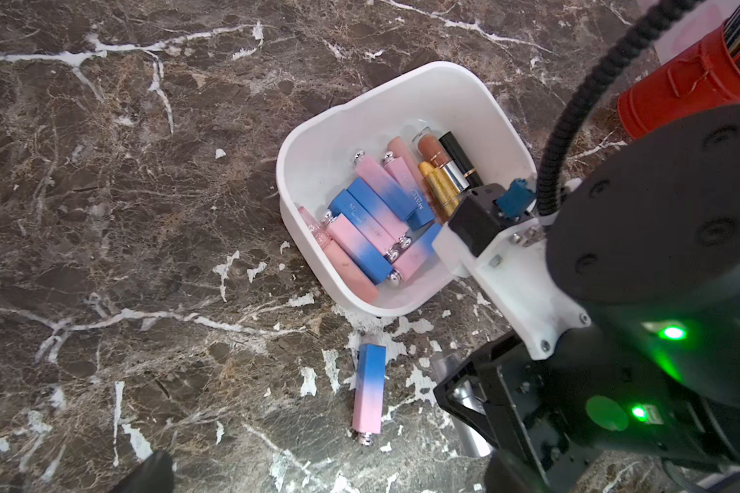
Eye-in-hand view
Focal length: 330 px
Question: Gripper needs to face the storage box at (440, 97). What's the shift across and up/down?
Answer: 12.0 cm right, 9.4 cm up

Question: How much reach is still needed along the approach axis to get level with the lipstick at (384, 185)?
Answer: 26.8 cm

Question: Identify whether the lipstick at (384, 185) is left or right of the gripper in the image.
Answer: right

